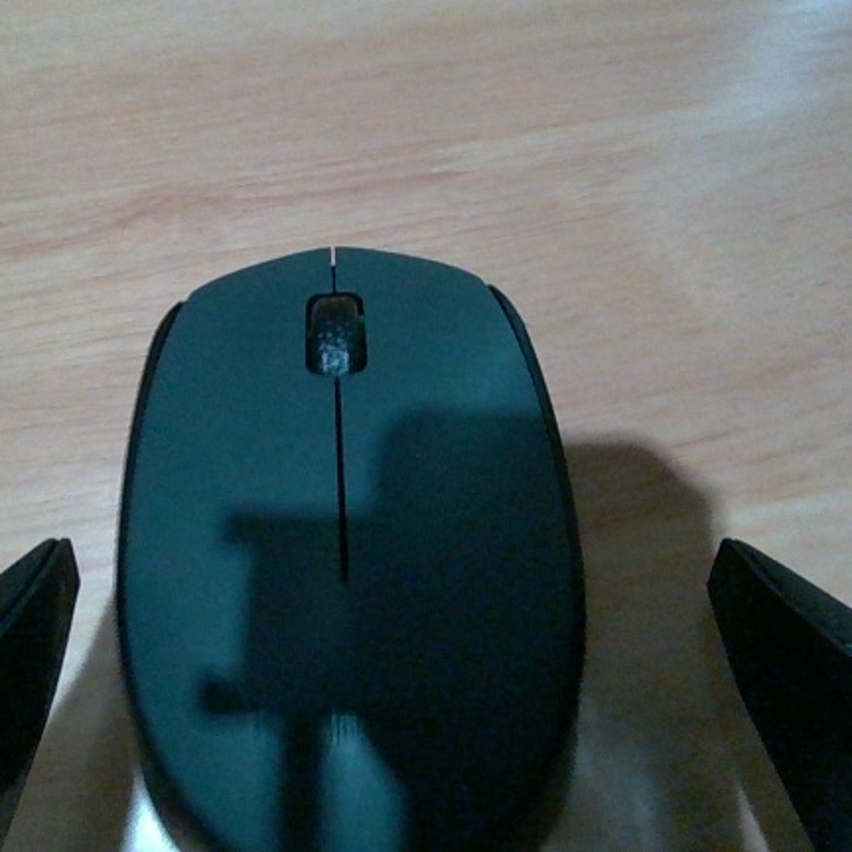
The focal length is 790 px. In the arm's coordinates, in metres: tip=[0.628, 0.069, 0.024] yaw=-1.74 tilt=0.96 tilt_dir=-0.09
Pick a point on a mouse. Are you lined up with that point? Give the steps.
Mouse: pixel (352, 590)
Where the gripper would land, going straight down: (372, 564)
Offset right in the picture ≈ -0.002 m
Offset up in the picture ≈ -0.006 m
Picture right, in the arm's axes = (cos(yaw), sin(yaw)) = (cos(-1.74), sin(-1.74)) = (-0.168, -0.986)
Picture up, in the arm's axes = (-sin(yaw), cos(yaw)) = (0.986, -0.168)
Move = offset right × picture right + offset up × picture up = -0.002 × (-0.168, -0.986) + (-0.006) × (0.986, -0.168) = (-0.006, 0.003) m
Goal = tip + move = (0.628, 0.069) + (-0.006, 0.003) = (0.622, 0.072) m
Distance to move = √((-0.006)² + 0.003²) = 0.007 m
Lined up (within 0.02 m)? 0.007 < 0.02, so yes
